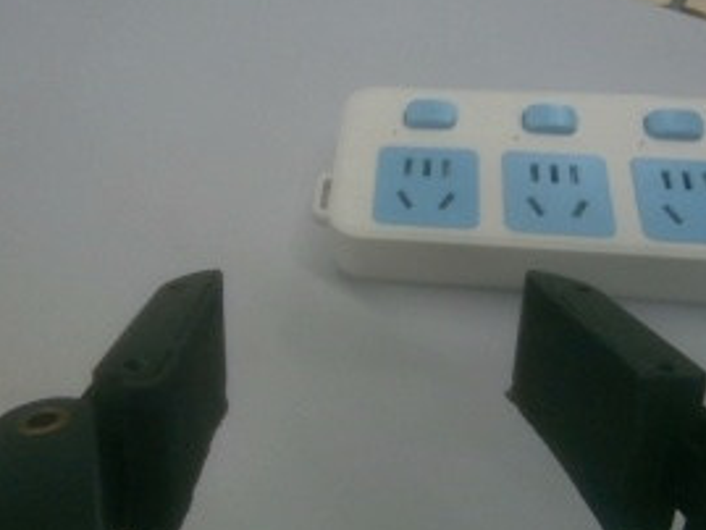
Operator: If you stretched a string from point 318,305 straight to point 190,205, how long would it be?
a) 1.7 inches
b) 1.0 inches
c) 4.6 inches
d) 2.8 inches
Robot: d
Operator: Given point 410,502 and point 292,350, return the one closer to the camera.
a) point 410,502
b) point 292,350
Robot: a
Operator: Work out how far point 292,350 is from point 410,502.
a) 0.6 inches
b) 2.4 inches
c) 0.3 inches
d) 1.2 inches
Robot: b
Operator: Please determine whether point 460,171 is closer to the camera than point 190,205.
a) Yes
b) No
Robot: a
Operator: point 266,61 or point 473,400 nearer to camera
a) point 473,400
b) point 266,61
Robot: a
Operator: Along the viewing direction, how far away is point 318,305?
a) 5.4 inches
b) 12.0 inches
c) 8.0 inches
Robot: c
